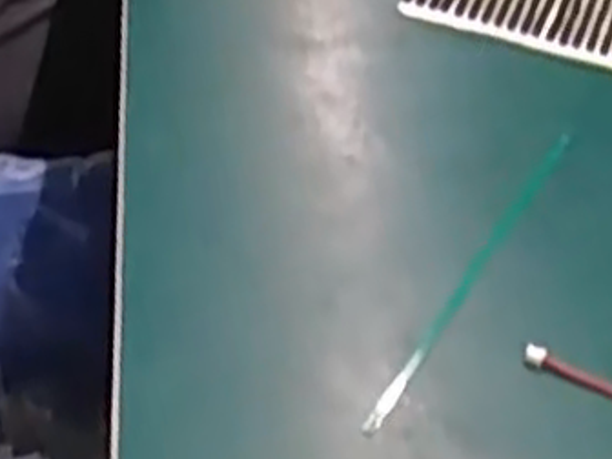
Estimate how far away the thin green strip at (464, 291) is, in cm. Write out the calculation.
Edges: (566, 134), (366, 433)
Real size ≈ 14.1 cm
Size in pixels = √((566 − 366)² + (433 − 134)²) = 360 px
Focal length ≈ 1300 px
Depth = focal length × real size / size in pixels = 1300 × 14.1 / 360 = 50.9 cm
